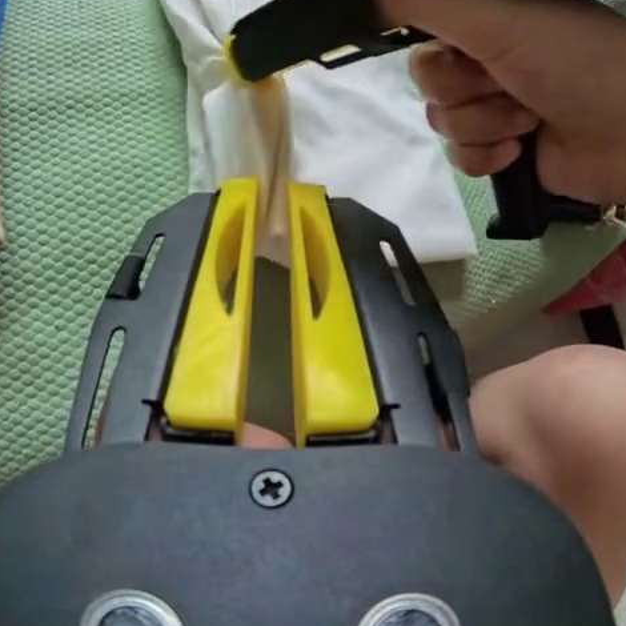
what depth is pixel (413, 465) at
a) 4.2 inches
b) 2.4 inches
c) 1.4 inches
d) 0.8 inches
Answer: b)
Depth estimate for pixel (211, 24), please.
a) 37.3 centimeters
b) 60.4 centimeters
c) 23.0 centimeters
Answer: c)
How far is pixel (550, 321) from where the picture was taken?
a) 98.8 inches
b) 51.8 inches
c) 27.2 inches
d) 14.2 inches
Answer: b)
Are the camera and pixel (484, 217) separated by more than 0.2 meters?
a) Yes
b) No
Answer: a)
